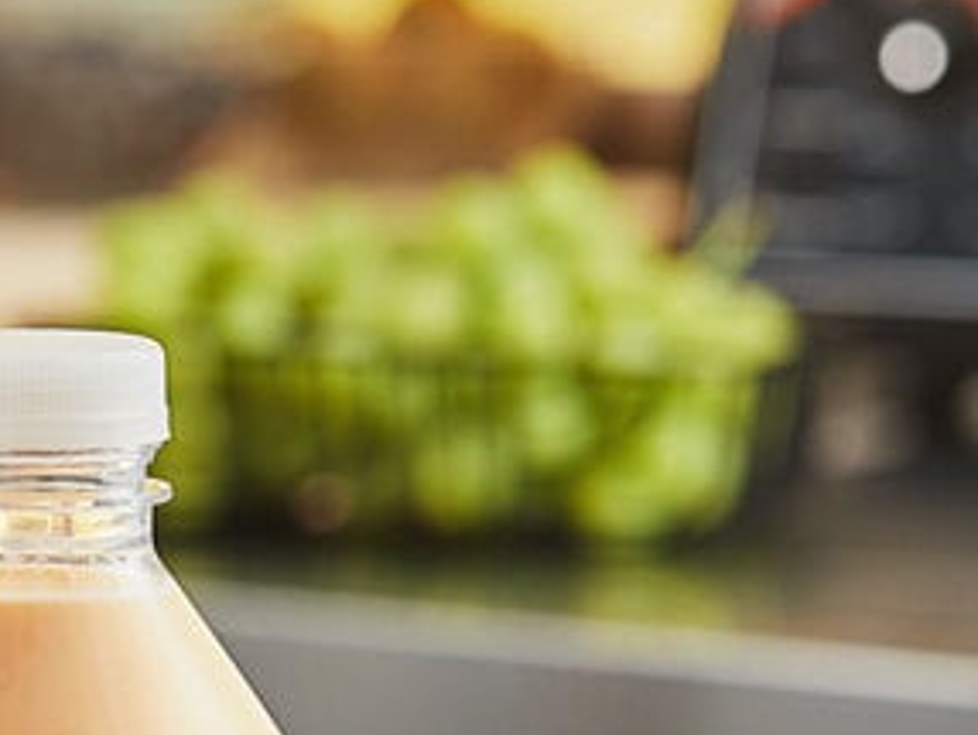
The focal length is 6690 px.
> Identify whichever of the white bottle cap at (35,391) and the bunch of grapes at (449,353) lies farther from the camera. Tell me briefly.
Farther: the bunch of grapes
